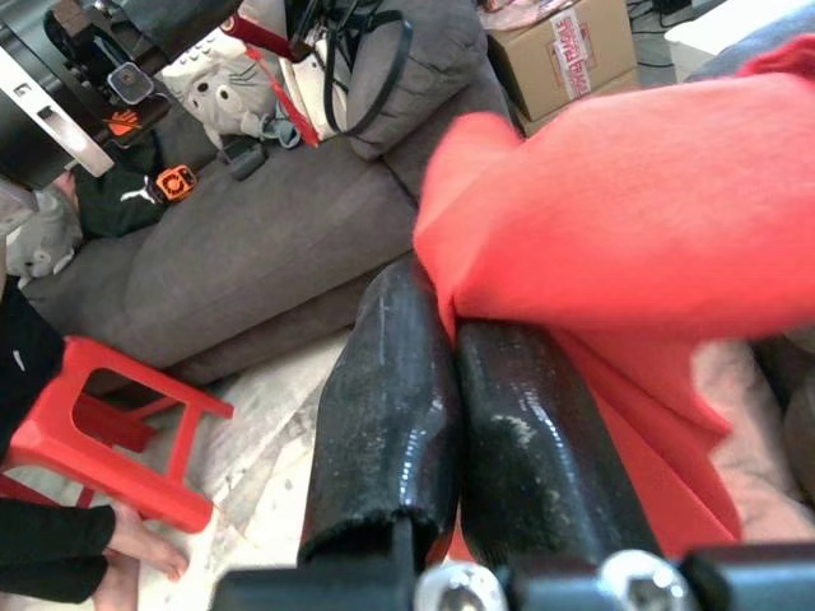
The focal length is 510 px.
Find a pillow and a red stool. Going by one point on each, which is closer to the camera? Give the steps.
Pillow: at (448, 50), depth ~ 70.1 cm
Red stool: at (69, 433), depth ~ 86.2 cm
Depths: 70.1 < 86.2
Closer to the camera: pillow
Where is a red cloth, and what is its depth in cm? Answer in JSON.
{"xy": [643, 229], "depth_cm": 6.0}
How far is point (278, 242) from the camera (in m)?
0.858
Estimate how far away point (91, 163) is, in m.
0.195
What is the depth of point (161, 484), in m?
0.936
